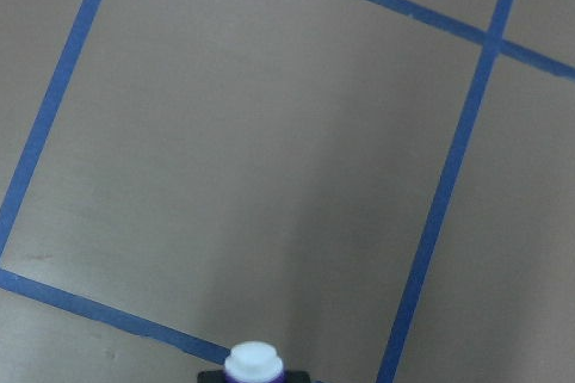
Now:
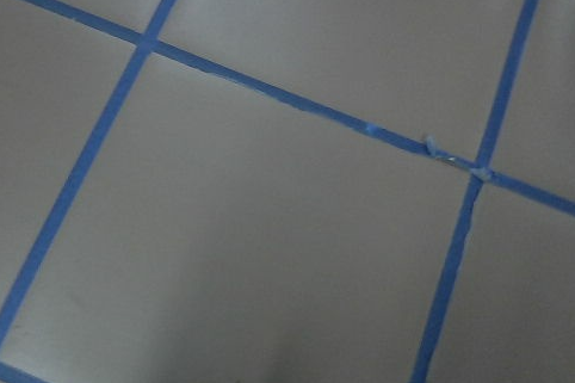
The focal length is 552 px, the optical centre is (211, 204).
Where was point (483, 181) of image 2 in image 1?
out of view
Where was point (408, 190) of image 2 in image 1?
out of view
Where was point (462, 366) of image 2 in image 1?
out of view
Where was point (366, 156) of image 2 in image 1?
out of view
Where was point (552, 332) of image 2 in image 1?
out of view
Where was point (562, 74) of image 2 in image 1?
out of view
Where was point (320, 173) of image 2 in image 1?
out of view
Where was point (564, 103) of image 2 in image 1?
out of view
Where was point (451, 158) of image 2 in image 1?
out of view
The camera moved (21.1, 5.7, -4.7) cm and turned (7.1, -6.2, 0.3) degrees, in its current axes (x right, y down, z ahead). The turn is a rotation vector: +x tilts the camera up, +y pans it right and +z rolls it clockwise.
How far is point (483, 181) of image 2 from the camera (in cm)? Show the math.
Match in image 1: out of view, so can't triangulate
Depth ≈ 36.3 cm
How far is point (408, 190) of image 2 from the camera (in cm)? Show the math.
Match in image 1: out of view, so can't triangulate
Depth ≈ 36.2 cm
